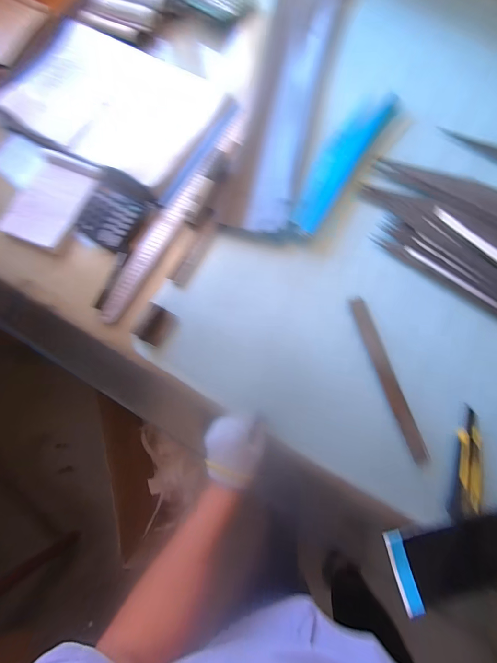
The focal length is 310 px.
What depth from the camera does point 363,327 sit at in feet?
1.89

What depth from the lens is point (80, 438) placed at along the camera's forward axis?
1.37 m

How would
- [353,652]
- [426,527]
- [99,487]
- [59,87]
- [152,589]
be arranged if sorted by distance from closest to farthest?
[152,589] < [353,652] < [426,527] < [59,87] < [99,487]

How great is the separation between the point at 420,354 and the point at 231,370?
1.158 ft

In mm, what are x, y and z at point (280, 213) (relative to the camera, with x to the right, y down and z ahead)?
(63, -235, 589)

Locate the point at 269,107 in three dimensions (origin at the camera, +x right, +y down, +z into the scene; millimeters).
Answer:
(47, -495, 646)

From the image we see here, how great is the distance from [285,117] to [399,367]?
568mm

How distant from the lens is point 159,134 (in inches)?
28.43

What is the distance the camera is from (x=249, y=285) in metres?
0.61

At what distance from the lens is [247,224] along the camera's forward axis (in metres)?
0.60

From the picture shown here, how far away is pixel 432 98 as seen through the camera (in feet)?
2.40

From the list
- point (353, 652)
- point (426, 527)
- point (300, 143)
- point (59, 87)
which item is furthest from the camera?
point (59, 87)

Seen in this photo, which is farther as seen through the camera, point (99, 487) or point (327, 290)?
point (99, 487)

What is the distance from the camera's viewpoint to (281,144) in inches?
24.40

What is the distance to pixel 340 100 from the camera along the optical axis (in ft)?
2.23

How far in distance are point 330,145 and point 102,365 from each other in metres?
0.84

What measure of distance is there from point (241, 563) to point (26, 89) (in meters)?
1.06

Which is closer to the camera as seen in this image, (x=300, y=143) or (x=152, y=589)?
(x=152, y=589)

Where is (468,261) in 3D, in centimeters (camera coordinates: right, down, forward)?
(41.8, -13.7, 58.1)

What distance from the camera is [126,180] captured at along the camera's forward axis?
2.008 ft

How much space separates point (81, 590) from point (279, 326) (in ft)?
4.65

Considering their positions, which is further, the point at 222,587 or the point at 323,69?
the point at 323,69

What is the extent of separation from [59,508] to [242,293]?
134.4 cm
